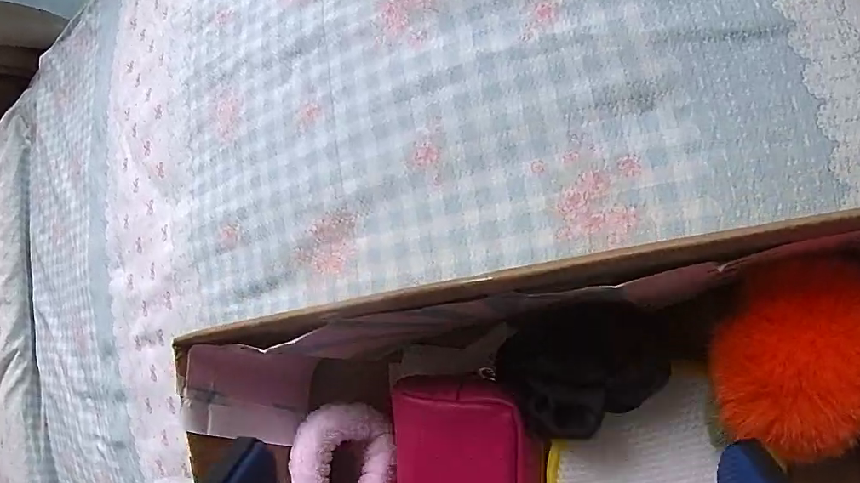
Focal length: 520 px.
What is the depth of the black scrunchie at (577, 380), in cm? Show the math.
Actual span ≈ 6.6 cm
Opposite edges: (516, 403), (655, 316)
Span in the image = √((655 - 516)² + (403 - 316)²) = 164 px
Depth = focal length × actual span / span in the image = 520 × 6.6 / 164 = 20.9 cm
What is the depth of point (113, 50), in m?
0.450
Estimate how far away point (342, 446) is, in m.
0.254
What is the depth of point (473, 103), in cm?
26.3
